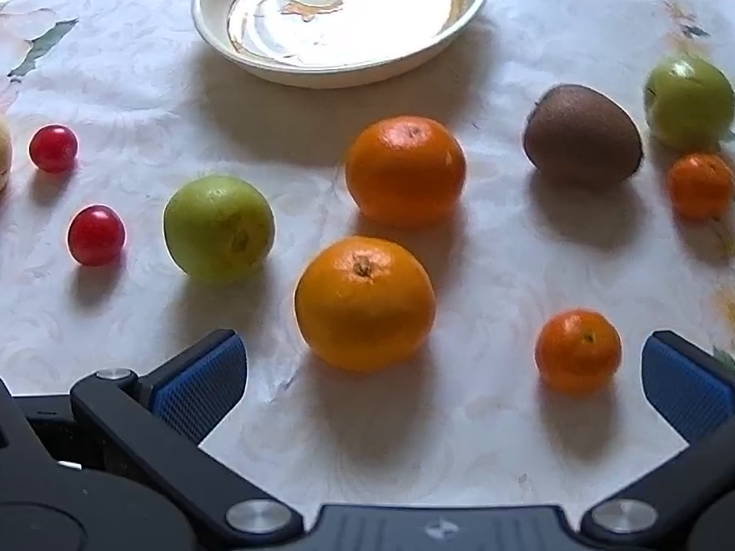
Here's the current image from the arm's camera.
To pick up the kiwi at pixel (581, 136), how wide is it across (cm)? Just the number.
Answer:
6.1
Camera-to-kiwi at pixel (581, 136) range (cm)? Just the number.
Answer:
30.5
